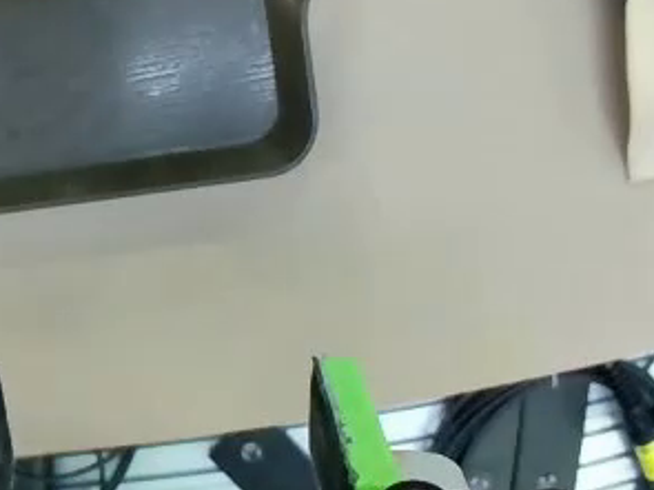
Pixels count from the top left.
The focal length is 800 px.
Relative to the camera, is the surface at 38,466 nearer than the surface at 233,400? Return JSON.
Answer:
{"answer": false}
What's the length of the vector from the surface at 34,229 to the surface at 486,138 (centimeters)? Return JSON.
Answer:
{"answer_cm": 27.9}
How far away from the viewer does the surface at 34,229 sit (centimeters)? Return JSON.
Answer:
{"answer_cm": 46.0}
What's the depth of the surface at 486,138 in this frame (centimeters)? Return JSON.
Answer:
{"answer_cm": 48.2}
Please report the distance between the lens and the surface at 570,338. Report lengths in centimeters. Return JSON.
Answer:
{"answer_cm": 51.0}
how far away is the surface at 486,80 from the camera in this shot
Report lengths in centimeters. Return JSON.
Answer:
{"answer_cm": 47.6}
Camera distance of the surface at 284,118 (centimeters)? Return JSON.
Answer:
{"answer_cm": 45.7}
